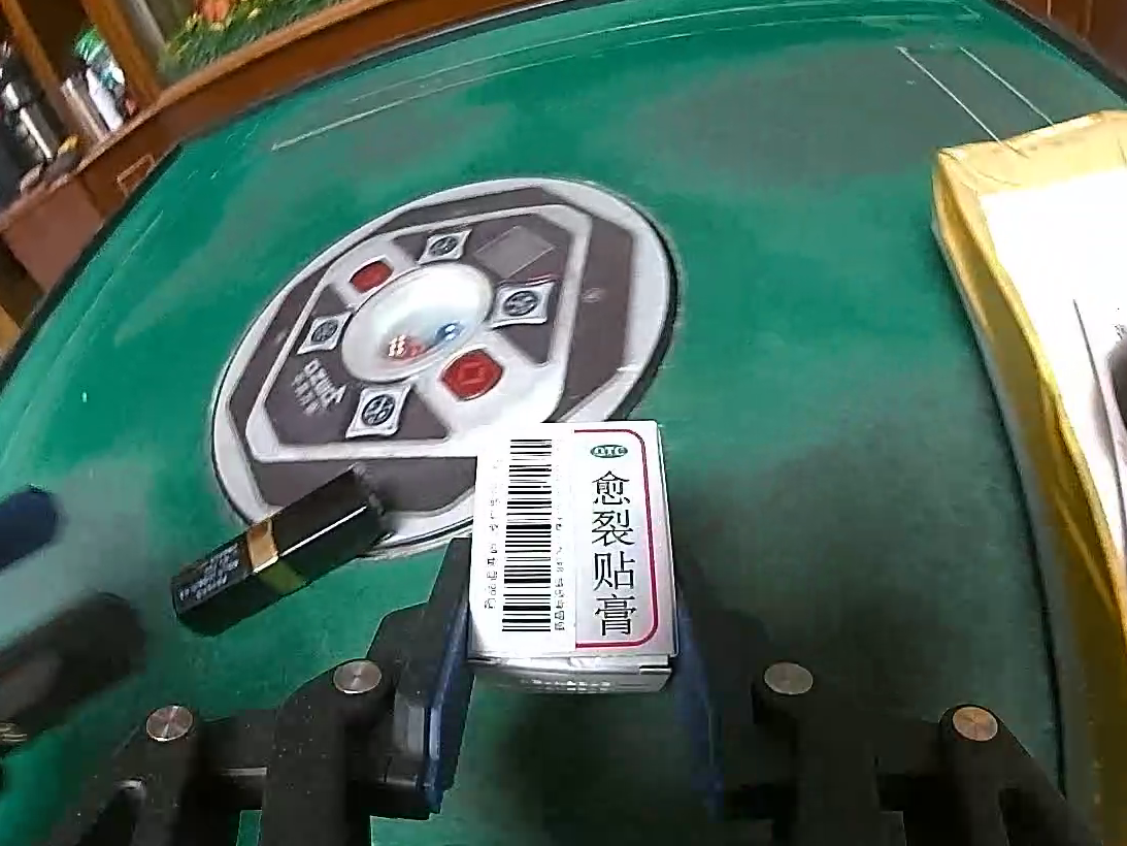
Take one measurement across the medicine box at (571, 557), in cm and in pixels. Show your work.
Real span ≈ 3.3 cm
Edge pixels: (471, 560), (671, 556)
Apparent span = √((671 - 471)² + (560 - 556)²) = 200 px
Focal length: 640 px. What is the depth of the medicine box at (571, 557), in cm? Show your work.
Distance from the camera = focal length × real span / apparent span = 640 × 3.3 / 200 = 10.6 cm
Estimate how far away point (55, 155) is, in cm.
114.8
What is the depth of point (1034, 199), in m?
0.15
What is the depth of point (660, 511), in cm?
10.6
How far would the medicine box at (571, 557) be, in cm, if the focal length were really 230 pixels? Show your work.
Distance from the camera = focal length × real span / apparent span = 230 × 3.3 / 200 = 3.8 cm
